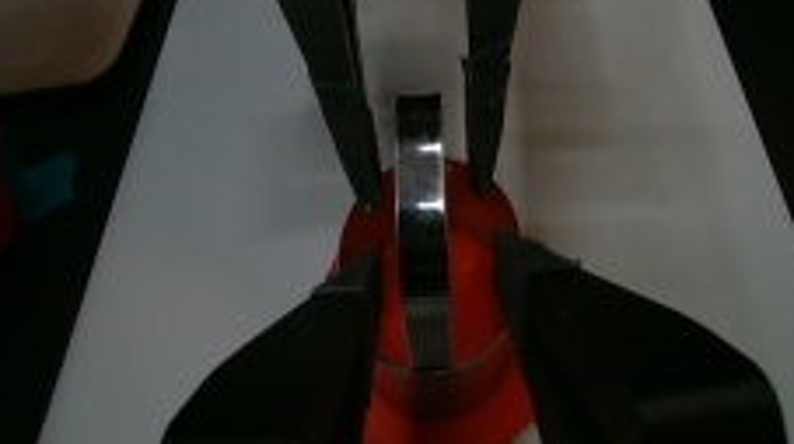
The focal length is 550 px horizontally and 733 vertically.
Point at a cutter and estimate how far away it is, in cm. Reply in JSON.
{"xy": [424, 197], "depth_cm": 11.8}
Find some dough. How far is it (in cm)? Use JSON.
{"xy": [435, 424], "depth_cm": 16.5}
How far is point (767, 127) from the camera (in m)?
0.219
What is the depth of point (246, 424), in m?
0.073
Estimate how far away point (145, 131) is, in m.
0.240
